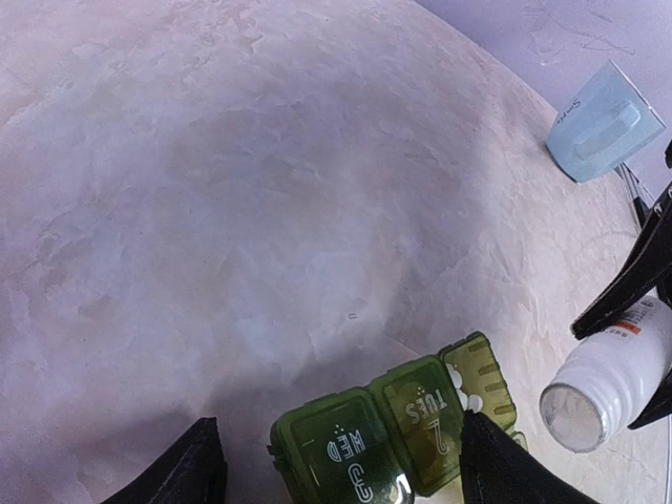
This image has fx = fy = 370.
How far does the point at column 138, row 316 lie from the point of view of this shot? Roughly 105 millimeters.
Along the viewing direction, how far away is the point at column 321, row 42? It's roughly 236 millimeters from the lens.
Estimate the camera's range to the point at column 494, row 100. About 319 millimeters.
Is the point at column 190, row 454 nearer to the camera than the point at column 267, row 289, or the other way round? The point at column 190, row 454, it seems.
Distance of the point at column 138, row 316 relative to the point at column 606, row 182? The distance is about 503 millimeters.
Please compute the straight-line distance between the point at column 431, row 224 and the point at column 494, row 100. My estimate is 218 millimeters.
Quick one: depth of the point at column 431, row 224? I'd estimate 183 millimeters.
